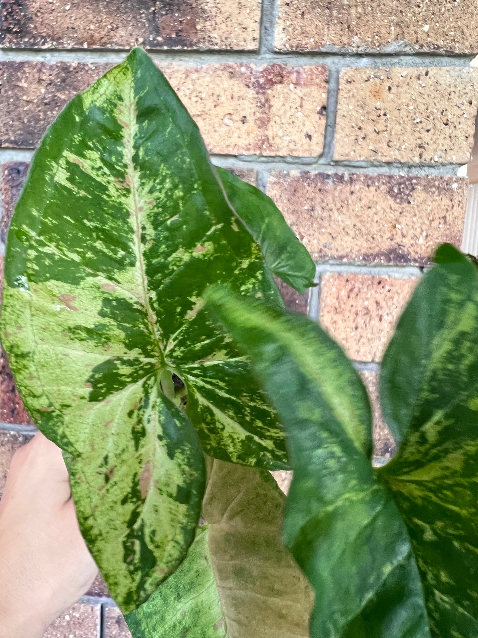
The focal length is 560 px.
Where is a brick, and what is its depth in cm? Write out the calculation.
Position in the image: (371, 215)
Endpoints: (277, 205), (462, 220)
Size in the image = sqrt((462 - 277)^2 + (220 - 205)^2) = 186 px
Physical size: about 20.7 cm
Depth = focal length * physical size / size in the image = 560 * 20.7 / 186 = 62.3 cm
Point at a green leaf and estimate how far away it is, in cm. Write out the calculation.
Position in the image: (269, 232)
Endpoints: (217, 167), (309, 287)
Size in the image = sqrt((309 - 217)^2 + (287 - 167)^2) = 151 px
Physical size: about 12.7 cm
Depth = focal length * physical size / size in the image = 560 * 12.7 / 151 = 47.1 cm
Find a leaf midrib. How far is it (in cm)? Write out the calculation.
Position in the image: (136, 218)
Endpoints: (130, 82), (159, 364)
Size in the image = sqrt((159 - 130)^2 + (364 - 82)^2) = 283 px
Physical size: about 15.5 cm
Depth = focal length * physical size / size in the image = 560 * 15.5 / 283 = 30.7 cm
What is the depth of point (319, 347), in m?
0.253
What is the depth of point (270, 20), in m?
0.597
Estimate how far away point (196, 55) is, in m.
0.608
